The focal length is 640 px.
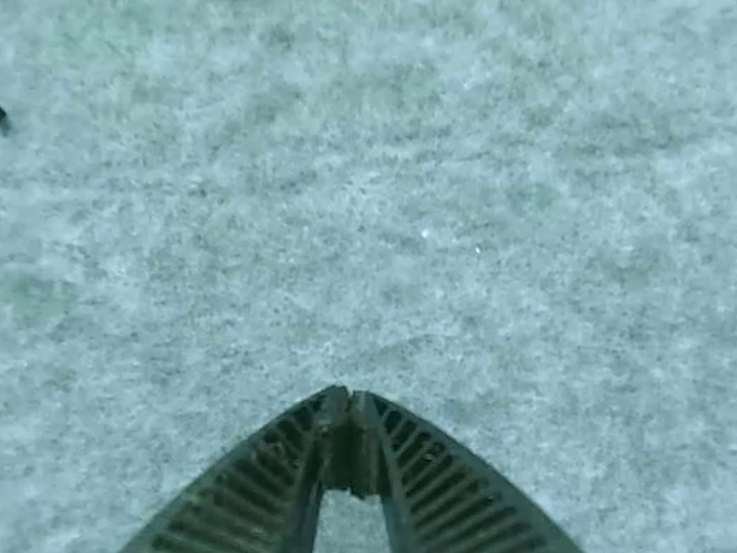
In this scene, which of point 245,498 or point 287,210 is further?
point 287,210

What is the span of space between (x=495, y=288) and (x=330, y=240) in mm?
38

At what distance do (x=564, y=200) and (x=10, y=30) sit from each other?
0.455ft

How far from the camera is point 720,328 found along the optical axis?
0.13m

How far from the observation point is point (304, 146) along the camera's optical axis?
0.15 meters

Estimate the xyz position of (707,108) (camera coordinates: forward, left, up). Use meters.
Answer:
(0.141, -0.077, 0.038)

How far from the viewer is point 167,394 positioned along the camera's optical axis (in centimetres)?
14.3

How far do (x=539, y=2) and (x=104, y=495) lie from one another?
0.485 ft

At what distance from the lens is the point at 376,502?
0.14 metres

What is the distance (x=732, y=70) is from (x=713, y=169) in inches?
0.95

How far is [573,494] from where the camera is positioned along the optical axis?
132 millimetres

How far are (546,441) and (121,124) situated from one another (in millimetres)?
121

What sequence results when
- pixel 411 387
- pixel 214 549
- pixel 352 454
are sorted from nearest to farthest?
pixel 214 549 → pixel 352 454 → pixel 411 387

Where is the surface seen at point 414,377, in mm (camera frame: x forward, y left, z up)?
(139, -10, -22)

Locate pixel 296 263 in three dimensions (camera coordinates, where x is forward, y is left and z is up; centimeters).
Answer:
(14.5, 1.6, 0.3)

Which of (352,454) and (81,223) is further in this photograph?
(81,223)

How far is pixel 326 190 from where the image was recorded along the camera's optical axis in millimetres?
147

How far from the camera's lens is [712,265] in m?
0.14

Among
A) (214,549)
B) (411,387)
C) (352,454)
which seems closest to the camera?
(214,549)

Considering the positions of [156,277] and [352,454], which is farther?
[156,277]

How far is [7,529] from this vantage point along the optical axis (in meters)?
0.14

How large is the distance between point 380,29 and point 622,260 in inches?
3.05

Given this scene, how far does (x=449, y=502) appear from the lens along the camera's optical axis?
9.3 cm
